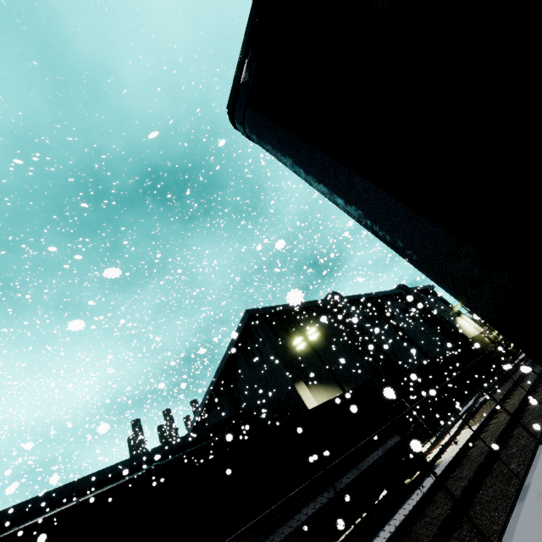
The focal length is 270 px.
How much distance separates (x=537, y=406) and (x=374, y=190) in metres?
12.8

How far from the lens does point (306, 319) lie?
2911 centimetres

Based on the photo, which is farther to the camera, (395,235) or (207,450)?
(207,450)

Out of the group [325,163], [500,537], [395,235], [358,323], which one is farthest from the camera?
[358,323]

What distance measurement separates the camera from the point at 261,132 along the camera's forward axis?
149 centimetres

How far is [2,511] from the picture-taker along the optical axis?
55.1 ft

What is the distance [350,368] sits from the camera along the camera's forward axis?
2573 cm

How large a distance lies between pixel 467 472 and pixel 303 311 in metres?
21.8

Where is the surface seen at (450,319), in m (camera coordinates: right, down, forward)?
(29.08, 7.91, 44.00)

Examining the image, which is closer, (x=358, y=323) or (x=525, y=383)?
(x=525, y=383)

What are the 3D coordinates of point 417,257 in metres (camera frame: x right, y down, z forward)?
(0.48, -0.05, 0.88)

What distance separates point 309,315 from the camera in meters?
29.9

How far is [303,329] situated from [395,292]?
21.2 metres

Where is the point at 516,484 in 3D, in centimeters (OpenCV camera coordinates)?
(507, 442, 561)

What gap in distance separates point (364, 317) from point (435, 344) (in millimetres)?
10782

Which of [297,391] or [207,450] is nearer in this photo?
[297,391]

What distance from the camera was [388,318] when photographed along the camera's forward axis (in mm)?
35719

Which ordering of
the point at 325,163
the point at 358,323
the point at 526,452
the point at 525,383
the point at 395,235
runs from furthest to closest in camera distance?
the point at 358,323 > the point at 525,383 > the point at 526,452 > the point at 325,163 > the point at 395,235

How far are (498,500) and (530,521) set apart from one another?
1145 mm

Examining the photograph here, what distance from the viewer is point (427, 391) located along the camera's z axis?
90.3 feet

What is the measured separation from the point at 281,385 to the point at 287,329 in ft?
17.4

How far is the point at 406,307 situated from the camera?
1625 inches

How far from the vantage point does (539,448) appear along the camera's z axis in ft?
21.6
